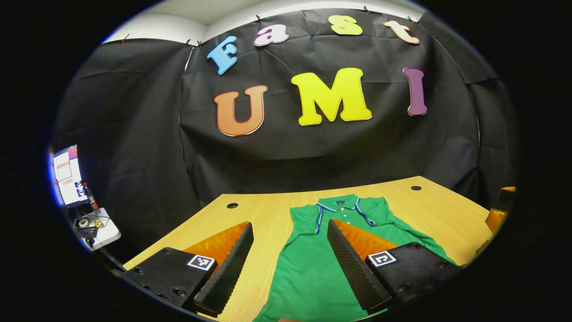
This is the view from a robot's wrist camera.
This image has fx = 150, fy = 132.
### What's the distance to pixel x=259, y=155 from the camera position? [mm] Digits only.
657

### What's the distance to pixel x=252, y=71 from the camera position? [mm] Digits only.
585

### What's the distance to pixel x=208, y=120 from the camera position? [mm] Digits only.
657

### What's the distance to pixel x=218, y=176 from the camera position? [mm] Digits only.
755

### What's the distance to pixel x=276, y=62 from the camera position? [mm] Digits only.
550

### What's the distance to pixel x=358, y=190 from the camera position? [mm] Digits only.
581

